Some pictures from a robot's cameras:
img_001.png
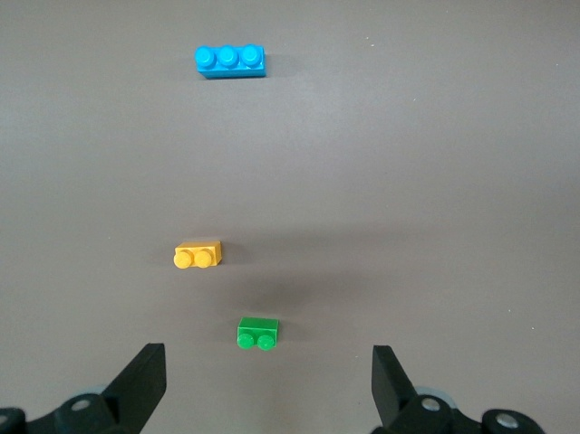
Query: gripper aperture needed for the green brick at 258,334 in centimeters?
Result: 6.4 cm
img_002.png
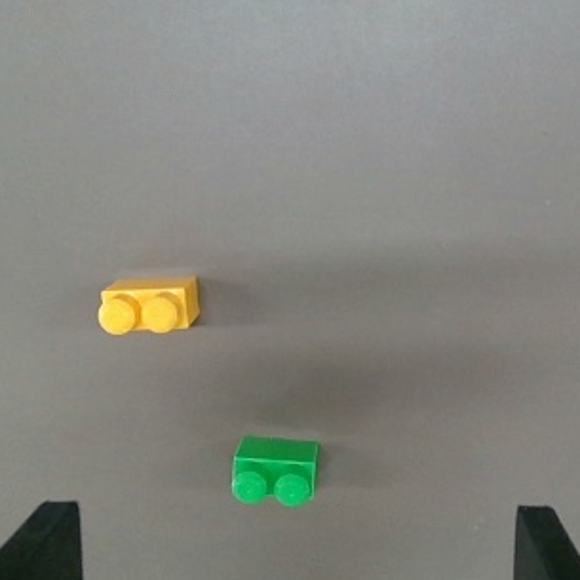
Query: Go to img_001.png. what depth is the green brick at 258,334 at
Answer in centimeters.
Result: 56.2 cm
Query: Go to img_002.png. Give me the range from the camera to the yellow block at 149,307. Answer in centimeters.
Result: 52.2 cm
